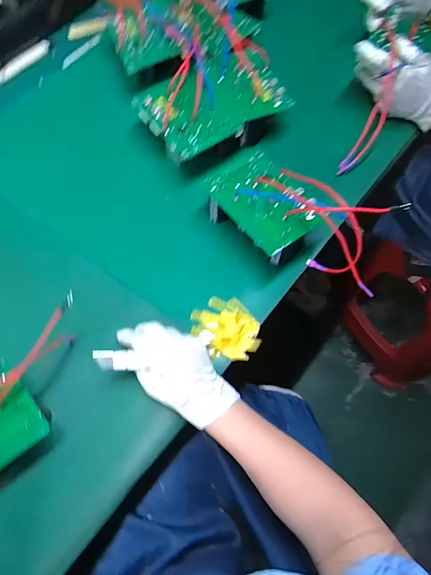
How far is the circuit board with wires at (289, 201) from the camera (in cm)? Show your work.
Edges: (211, 185), (363, 245)
Real size ≈ 22.3 cm
Apparent size = √((363 − 211)² + (245 − 185)²) = 163 px
Focal length ≈ 380 px
Distance from the camera = focal length × real size / apparent size = 380 × 22.3 / 163 = 52.0 cm
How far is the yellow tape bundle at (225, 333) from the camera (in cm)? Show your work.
Edges: (191, 329), (260, 329)
Real size ≈ 9.2 cm
Apparent size = 260 − 191 = 69 px
Distance from the camera = focal length × real size / apparent size = 380 × 9.2 / 69 = 50.7 cm
